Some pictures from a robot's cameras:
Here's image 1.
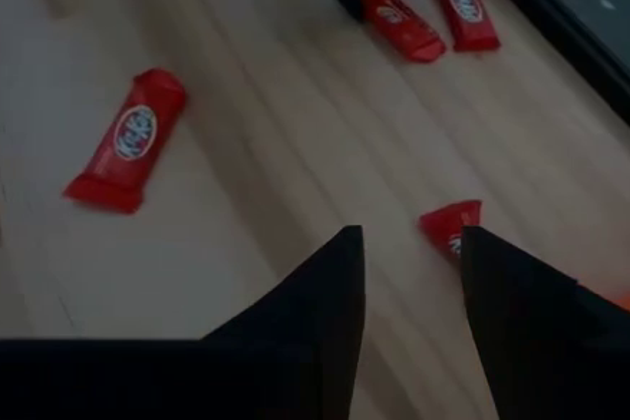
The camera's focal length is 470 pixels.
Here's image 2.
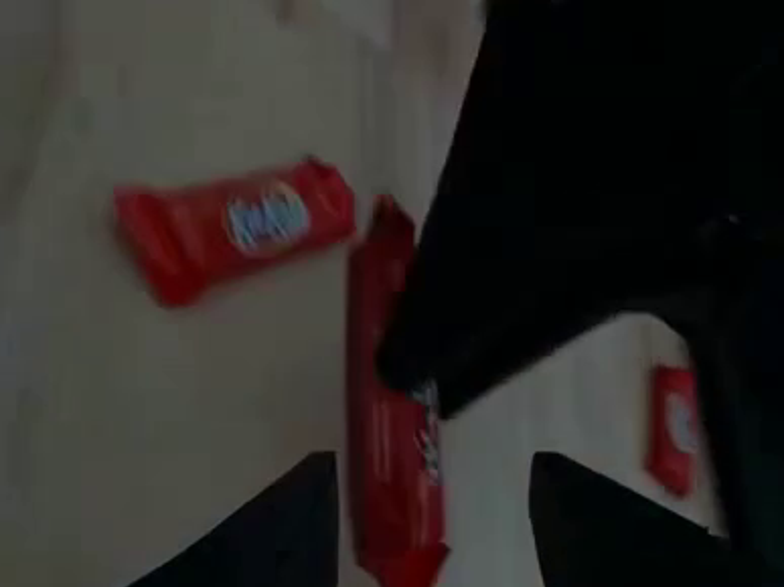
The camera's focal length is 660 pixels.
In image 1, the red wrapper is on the left.
